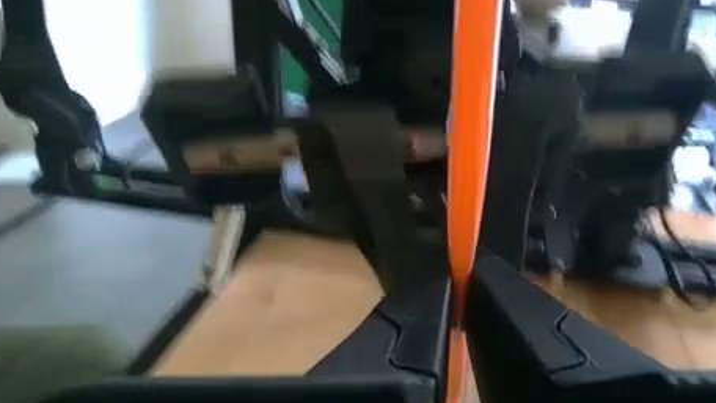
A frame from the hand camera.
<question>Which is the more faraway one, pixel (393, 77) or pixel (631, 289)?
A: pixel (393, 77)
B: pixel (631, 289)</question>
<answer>B</answer>
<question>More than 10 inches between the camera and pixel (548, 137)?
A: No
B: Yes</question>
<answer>A</answer>
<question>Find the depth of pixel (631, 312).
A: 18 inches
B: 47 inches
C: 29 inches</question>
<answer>A</answer>
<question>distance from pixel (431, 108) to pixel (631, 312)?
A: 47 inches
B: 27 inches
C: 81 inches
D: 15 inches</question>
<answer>D</answer>
